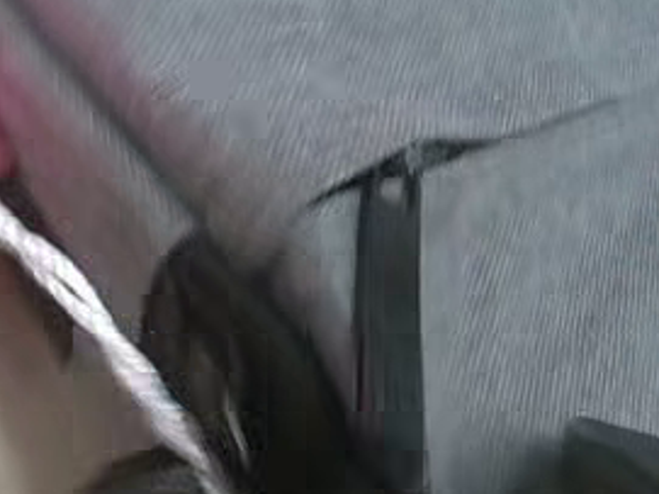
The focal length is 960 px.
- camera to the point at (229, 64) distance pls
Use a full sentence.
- From the lens, the point at (229, 64) is about 110 millimetres away.
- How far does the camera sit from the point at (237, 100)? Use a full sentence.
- The distance between the lens and the point at (237, 100) is 107 millimetres.
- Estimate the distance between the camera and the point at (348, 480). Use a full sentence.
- The depth at the point at (348, 480) is 90 millimetres.
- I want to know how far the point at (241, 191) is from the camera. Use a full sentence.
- The point at (241, 191) appears at a camera distance of 101 millimetres.
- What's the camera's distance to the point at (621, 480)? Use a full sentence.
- The camera is separated from the point at (621, 480) by 85 millimetres.
